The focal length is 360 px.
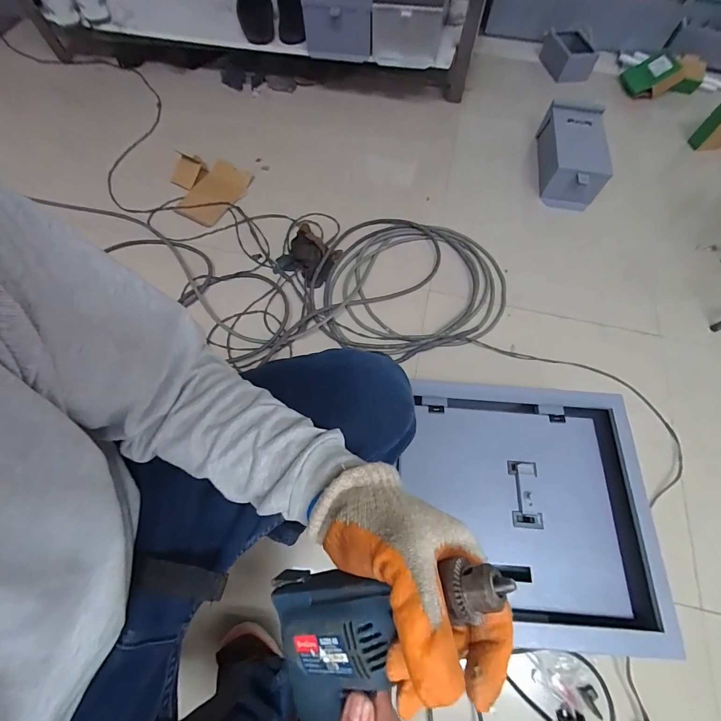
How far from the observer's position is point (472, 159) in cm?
111.3

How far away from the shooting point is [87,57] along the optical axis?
4.100 feet

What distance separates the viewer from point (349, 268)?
0.966 metres

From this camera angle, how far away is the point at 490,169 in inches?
44.48

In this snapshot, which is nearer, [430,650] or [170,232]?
[430,650]

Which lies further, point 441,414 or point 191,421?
point 441,414

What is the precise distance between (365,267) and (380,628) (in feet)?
2.792

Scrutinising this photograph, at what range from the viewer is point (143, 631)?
30.1cm

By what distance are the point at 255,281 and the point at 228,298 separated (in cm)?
8.5

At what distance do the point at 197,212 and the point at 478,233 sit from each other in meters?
0.910

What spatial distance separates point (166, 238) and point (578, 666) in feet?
4.309

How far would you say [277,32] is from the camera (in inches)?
50.15

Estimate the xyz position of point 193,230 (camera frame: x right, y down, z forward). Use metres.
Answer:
(-0.474, -0.369, 1.010)

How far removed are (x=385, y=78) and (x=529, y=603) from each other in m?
1.572

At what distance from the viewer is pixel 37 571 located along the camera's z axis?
208 millimetres

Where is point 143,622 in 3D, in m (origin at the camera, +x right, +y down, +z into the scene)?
(-0.182, 0.220, 0.299)

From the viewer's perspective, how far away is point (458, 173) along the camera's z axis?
1159 mm

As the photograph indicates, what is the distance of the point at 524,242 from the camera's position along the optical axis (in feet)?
3.926

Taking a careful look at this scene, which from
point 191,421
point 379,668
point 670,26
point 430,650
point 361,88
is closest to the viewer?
point 430,650

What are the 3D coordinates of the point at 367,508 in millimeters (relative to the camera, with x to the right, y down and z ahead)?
(5, 97, 232)

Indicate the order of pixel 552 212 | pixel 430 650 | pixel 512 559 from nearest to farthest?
1. pixel 430 650
2. pixel 512 559
3. pixel 552 212

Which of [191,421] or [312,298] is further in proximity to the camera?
[312,298]

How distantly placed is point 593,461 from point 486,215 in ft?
2.923
